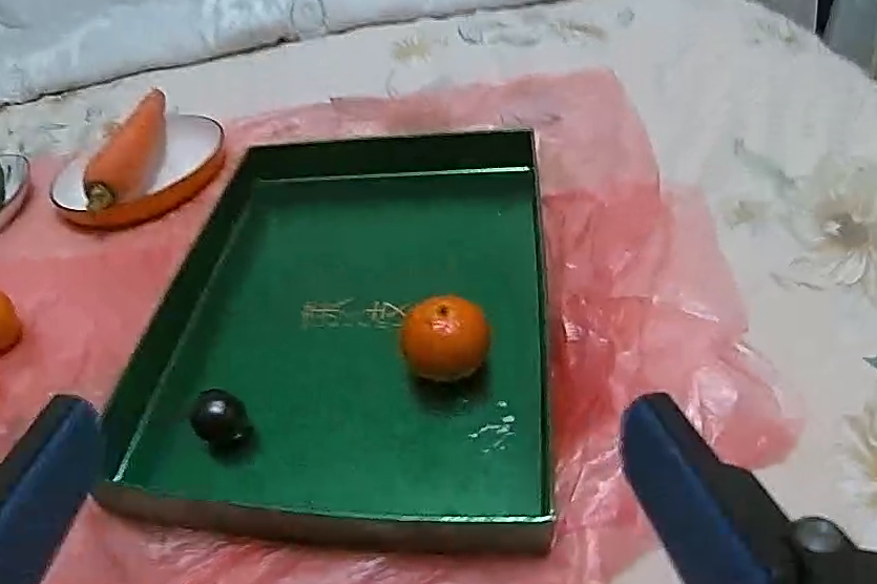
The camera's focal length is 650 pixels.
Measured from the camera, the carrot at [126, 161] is 53.6 centimetres away.
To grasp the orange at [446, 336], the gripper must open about 4.4 centimetres.
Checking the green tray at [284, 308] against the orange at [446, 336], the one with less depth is the orange.
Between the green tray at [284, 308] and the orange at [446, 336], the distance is 12.4 centimetres.
